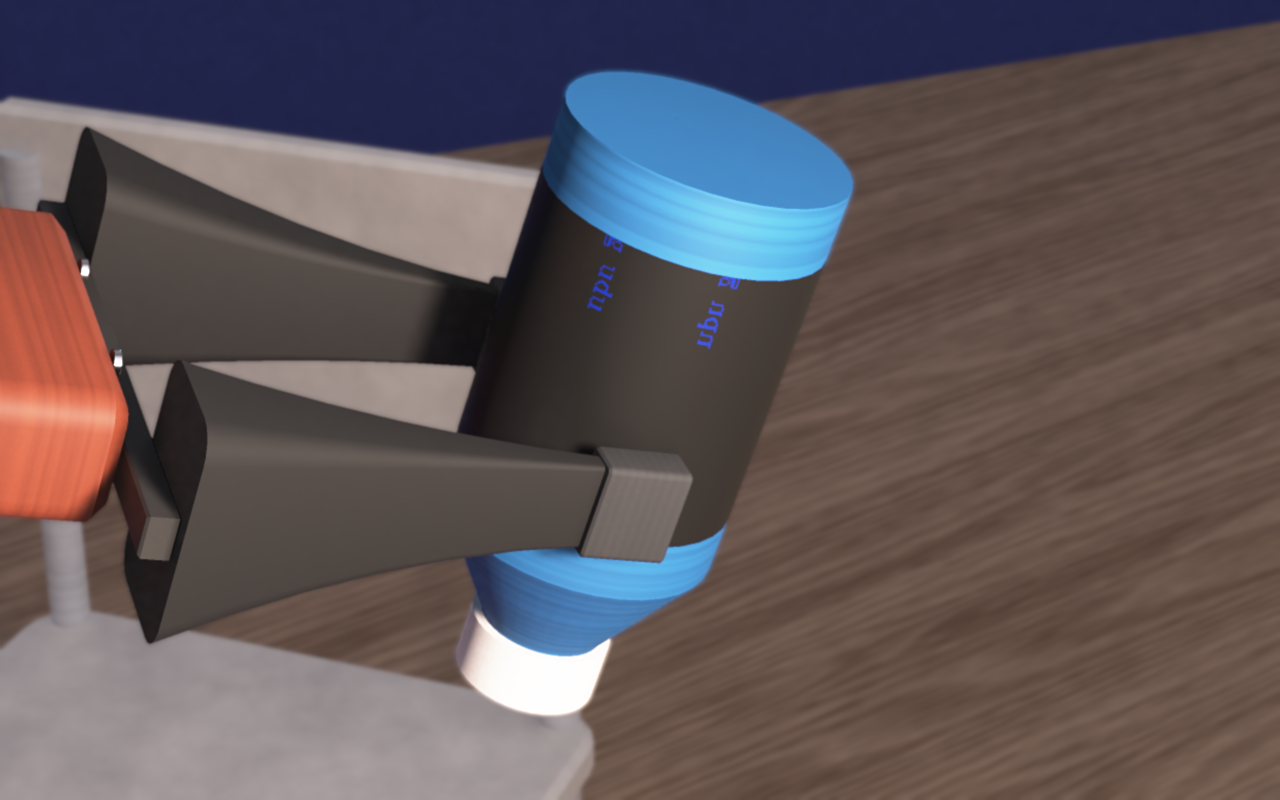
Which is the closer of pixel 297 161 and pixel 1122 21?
pixel 297 161

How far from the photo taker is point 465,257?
5.473 ft

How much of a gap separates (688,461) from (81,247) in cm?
12.5

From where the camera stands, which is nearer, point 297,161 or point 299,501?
point 299,501

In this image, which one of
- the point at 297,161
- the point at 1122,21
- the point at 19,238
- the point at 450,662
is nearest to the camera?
the point at 19,238

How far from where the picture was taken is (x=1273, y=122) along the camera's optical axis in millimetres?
4173

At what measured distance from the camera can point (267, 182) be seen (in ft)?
5.566

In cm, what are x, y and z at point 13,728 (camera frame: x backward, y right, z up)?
(-178.5, -42.2, -22.1)

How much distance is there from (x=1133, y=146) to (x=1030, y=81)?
0.321 m

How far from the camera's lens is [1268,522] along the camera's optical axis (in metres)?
3.002

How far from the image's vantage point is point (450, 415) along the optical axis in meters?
1.723

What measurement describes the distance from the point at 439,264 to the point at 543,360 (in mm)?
1184

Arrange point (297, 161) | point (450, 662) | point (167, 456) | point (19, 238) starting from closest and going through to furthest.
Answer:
point (167, 456), point (19, 238), point (297, 161), point (450, 662)

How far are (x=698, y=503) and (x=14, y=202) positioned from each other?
1.323 m

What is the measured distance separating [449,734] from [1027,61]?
287.6cm

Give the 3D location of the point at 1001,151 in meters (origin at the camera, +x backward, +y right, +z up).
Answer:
(-4.055, 0.553, 0.380)

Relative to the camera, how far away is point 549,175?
499 mm

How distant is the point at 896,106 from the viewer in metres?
4.234

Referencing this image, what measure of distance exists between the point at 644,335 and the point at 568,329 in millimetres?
15

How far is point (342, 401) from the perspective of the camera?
174.8 cm

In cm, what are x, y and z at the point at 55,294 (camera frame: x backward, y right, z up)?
(-47.4, -10.5, 1.9)

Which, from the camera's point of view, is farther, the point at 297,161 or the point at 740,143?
the point at 297,161

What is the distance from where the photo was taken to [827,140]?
13.435 feet
